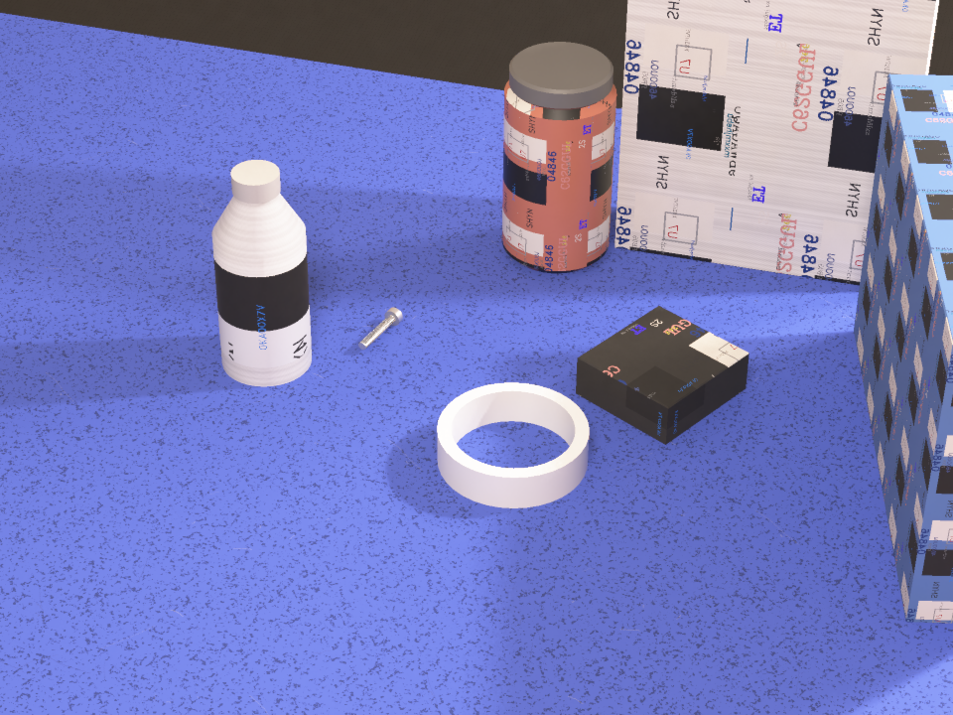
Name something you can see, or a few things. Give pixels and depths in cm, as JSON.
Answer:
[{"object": "box", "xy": [661, 373], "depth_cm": 137.5}, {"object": "jar", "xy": [558, 157], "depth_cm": 145.4}]

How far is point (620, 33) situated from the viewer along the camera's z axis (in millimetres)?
3396

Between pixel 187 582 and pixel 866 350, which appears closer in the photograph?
pixel 187 582

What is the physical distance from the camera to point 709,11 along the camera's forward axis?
1.416 metres

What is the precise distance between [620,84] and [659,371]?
1.937 meters

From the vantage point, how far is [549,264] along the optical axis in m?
1.506

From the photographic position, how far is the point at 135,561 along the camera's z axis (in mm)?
1276

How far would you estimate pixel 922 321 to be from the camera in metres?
1.209

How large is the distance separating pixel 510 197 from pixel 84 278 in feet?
0.978

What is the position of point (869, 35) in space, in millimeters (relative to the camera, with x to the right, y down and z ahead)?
(250, -205, 1396)

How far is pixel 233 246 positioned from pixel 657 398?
0.278 meters

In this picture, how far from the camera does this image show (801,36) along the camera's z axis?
4.621 feet

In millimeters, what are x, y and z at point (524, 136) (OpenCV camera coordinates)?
(32, -146, 1455)

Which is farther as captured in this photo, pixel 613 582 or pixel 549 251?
pixel 549 251

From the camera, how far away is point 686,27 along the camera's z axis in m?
1.427

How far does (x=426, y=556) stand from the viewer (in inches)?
50.45

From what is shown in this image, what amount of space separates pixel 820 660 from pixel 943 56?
228.0cm

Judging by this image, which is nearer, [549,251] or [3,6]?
[549,251]
